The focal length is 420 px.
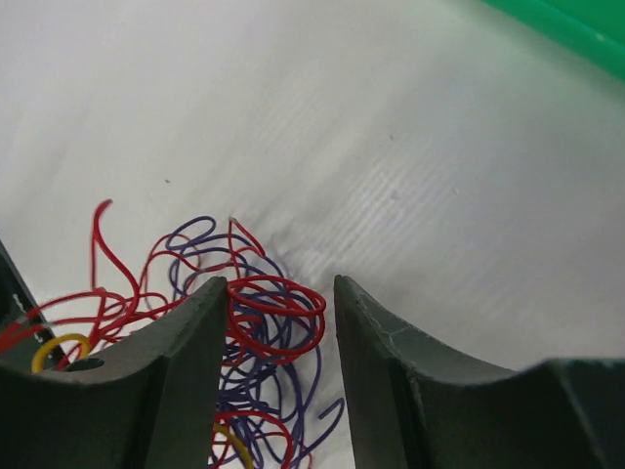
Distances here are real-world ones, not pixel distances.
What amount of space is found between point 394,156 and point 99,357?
0.446 feet

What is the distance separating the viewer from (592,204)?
0.488 ft

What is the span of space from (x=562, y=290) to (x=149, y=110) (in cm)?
21.7

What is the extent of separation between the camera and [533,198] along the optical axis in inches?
6.14

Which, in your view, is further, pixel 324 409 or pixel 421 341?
pixel 324 409

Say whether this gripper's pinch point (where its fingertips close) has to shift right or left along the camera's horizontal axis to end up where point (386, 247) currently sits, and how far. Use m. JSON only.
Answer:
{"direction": "right", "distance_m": 0.042}

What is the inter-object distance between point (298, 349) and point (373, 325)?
9.2 cm

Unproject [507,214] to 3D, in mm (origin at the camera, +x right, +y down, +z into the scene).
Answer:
(71, -7, 159)

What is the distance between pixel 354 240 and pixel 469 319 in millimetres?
54

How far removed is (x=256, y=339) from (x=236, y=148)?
0.307ft

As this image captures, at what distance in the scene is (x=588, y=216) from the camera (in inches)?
5.87

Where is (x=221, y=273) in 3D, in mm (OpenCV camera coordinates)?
(-46, 19, 211)

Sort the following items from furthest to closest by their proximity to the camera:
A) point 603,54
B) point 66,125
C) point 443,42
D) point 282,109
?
1. point 66,125
2. point 282,109
3. point 443,42
4. point 603,54

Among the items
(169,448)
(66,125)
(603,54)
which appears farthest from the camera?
(66,125)

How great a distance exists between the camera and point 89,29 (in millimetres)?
260

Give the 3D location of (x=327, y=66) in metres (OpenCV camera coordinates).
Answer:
(0.007, -0.075, 0.191)

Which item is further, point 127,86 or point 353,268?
point 127,86

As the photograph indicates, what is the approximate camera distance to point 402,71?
177mm

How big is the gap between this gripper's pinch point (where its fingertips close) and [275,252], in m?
0.050

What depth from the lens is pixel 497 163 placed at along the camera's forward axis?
16.1cm

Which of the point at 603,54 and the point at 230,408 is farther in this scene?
the point at 230,408

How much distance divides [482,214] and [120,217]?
0.635 feet

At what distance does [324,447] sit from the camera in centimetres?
18.4

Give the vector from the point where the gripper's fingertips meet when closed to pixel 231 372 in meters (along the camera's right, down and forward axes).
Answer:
(-0.025, 0.046, 0.042)

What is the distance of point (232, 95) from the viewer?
0.694 ft

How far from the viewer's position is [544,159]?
0.155 meters

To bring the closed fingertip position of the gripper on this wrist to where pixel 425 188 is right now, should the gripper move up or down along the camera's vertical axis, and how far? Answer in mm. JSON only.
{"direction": "up", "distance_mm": 36}
